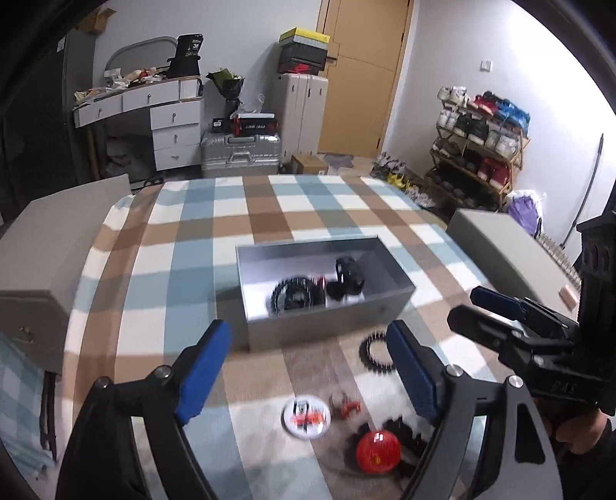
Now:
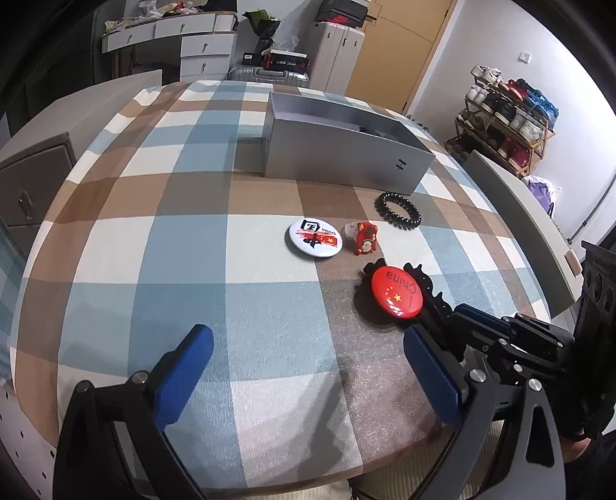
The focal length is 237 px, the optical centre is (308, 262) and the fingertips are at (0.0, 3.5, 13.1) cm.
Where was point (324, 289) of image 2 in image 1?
[321, 464]
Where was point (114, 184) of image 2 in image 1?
[115, 367]
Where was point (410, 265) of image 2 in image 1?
[392, 420]
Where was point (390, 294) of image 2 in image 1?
[375, 458]
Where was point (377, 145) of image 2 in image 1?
[356, 307]
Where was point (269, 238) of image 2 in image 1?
[269, 425]
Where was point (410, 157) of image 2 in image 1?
[390, 302]
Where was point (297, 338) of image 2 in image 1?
out of view
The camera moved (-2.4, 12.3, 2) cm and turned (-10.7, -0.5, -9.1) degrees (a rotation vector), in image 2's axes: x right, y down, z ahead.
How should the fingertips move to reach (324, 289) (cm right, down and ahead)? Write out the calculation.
In image 1: (321, 464)
Lens distortion: too large to triangulate
Depth: about 16.4 cm
Right of the camera = (x - centre x) * depth / focal length = (324 - 308) * 16.4 / 237 = 1.1 cm
Down from the camera = (y - centre y) * depth / focal length = (289 - 262) * 16.4 / 237 = 1.9 cm
From the fingertips = (right, down, depth) - fingertips = (1.1, 1.9, 16.4) - (0.0, 3.5, 13.1) = (1.1, -1.6, 3.3) cm
Is that point where the fingertips would close? no
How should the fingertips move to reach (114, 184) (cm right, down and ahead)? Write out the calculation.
In image 1: (115, 367)
Lens distortion: too large to triangulate
Depth: about 17.1 cm
Right of the camera: about -19.7 cm
Down from the camera: about -7.9 cm
From the fingertips = (right, down, depth) - fingertips = (-19.7, -7.9, 17.1) - (0.0, 3.5, 13.1) = (-19.7, -11.4, 4.0) cm
Is that point where the fingertips would close? no
